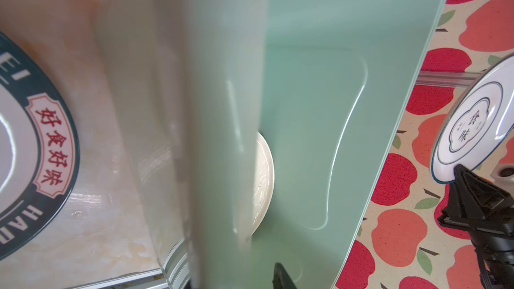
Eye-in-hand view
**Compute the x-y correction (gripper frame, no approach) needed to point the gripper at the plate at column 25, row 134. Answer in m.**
Move 0.161 m to the left and 0.043 m up.

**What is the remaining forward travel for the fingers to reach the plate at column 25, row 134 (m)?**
Roughly 0.074 m.

